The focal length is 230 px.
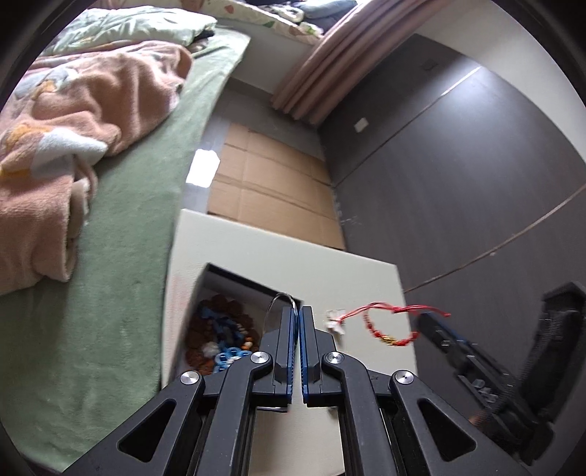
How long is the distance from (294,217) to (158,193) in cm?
80.3

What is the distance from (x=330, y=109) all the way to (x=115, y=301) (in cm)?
169.5

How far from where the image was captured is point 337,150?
1340mm

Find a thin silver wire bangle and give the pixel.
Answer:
(280,298)

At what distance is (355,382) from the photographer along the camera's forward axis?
2.57 inches

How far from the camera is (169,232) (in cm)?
23.5

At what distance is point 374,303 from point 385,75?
4.804 ft

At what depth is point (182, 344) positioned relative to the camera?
0.584ft

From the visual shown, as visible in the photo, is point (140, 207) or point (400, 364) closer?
point (140, 207)

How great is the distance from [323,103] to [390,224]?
3.446 ft

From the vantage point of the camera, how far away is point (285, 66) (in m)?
1.13

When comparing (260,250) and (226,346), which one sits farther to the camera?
(260,250)

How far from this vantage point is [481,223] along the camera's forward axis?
56.2cm

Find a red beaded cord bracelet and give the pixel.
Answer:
(388, 324)

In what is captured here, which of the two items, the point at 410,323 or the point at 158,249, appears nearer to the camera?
the point at 158,249

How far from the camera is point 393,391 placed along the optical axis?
61 mm

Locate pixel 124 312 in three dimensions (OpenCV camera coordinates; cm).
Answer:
(-16.7, 5.7, 17.0)

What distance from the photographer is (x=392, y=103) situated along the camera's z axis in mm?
972

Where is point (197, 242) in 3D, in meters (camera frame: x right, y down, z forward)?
(-0.114, -0.014, 0.248)
